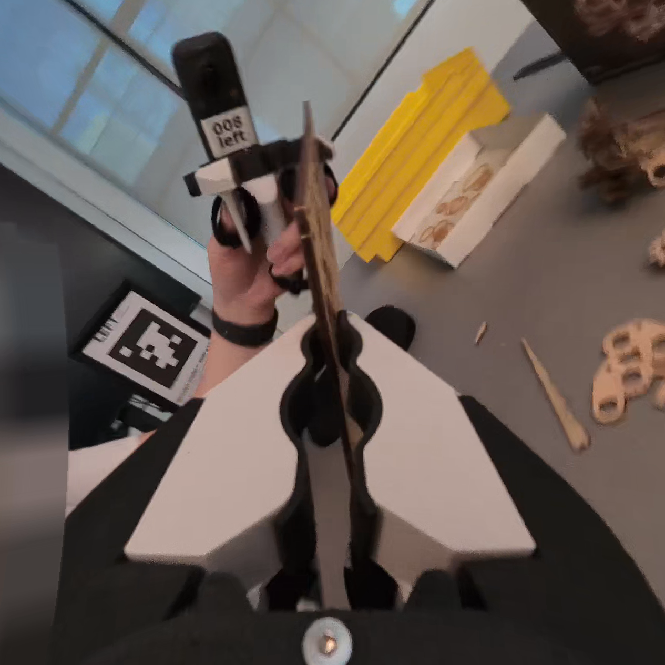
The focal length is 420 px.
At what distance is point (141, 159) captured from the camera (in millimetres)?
2801

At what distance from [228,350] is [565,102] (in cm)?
46.2

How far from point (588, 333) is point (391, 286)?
33.9cm

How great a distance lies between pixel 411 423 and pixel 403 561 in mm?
27

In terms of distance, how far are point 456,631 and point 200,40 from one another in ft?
1.233

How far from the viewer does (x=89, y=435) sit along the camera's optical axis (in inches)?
66.07

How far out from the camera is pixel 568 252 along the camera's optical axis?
0.335m

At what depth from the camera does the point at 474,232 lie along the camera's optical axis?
455 mm

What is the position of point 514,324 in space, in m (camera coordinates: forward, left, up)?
(0.337, -0.144, 0.006)

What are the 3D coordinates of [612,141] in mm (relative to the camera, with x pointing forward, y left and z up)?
(292, -189, 129)

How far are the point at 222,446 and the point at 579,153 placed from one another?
0.451m

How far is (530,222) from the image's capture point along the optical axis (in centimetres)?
40.4

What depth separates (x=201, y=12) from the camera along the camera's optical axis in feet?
8.565

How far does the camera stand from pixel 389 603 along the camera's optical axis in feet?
0.885

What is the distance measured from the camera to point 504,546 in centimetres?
6.3

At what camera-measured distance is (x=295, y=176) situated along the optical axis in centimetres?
30.7

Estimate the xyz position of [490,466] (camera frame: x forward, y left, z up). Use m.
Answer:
(0.077, -0.029, -0.025)
